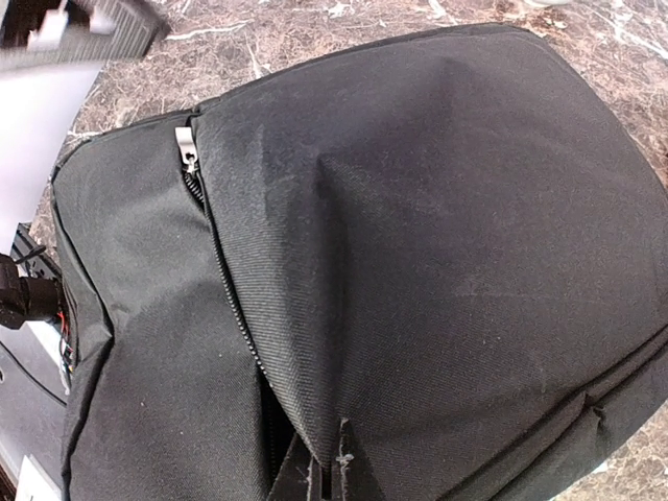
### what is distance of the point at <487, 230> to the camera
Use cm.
20.2

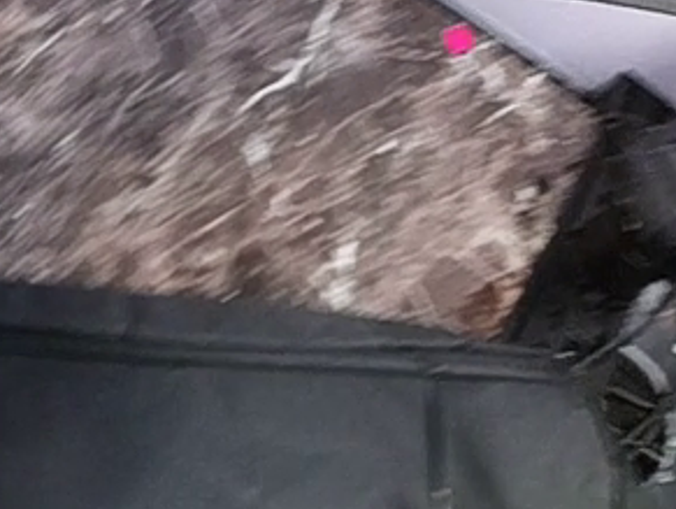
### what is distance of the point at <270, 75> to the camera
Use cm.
55.5

